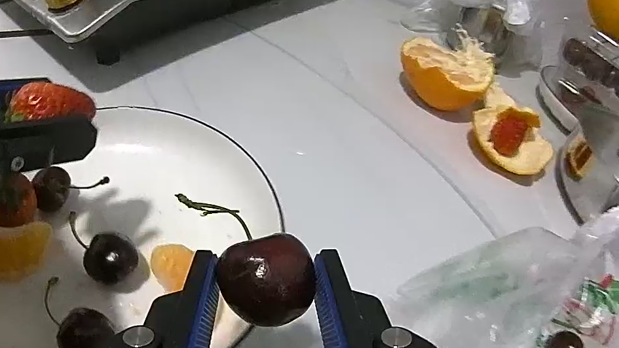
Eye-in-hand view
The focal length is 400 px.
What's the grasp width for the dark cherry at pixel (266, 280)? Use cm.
approx. 2.7 cm
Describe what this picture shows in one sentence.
A gripper holds a dark cherry by its sides above a white plate of cherries, strawberries and orange segments, with orange peel and a clear plastic bag on the pale surface nearby.
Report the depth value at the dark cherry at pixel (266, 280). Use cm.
approx. 10.5 cm
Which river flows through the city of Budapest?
The Danube flows through Budapest.
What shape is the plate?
Round
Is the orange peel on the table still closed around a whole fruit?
No, the peel has been torn open and pulled apart.
